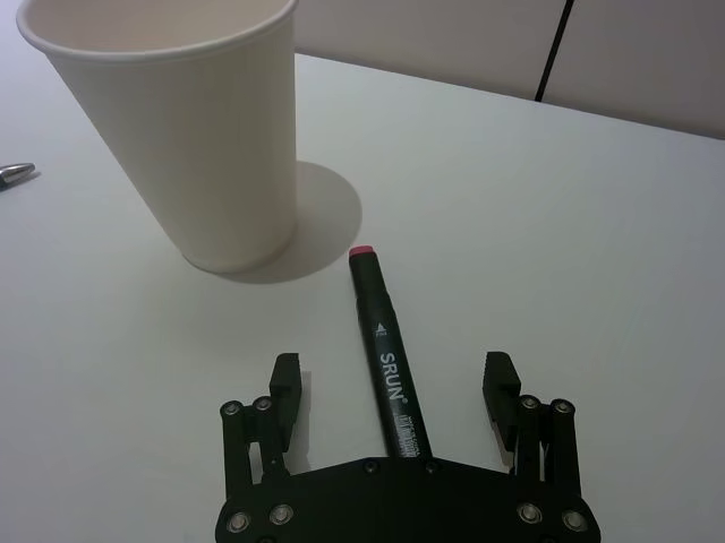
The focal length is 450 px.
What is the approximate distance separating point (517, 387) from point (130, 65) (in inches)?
6.29

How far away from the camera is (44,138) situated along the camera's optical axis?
0.943 feet

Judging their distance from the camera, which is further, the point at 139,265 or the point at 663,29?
the point at 663,29

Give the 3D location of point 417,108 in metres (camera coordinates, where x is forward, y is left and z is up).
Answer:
(0.314, -0.037, 0.116)

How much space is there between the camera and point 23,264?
0.732 feet

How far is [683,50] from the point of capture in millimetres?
268

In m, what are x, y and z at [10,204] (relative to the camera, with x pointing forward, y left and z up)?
(0.249, 0.200, 0.038)

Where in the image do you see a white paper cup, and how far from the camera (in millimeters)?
[193, 136], 150 millimeters

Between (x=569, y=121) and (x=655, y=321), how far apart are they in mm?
162

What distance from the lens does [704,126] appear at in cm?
29.6

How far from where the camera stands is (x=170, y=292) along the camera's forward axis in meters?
0.214

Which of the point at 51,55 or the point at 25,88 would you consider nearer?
the point at 51,55

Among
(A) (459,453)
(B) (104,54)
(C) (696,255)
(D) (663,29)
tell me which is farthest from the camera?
(D) (663,29)

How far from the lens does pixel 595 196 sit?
258mm

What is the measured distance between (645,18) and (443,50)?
0.412 ft

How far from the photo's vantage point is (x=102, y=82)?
131mm

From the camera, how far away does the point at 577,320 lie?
0.677 feet

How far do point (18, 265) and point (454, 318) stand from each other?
218mm
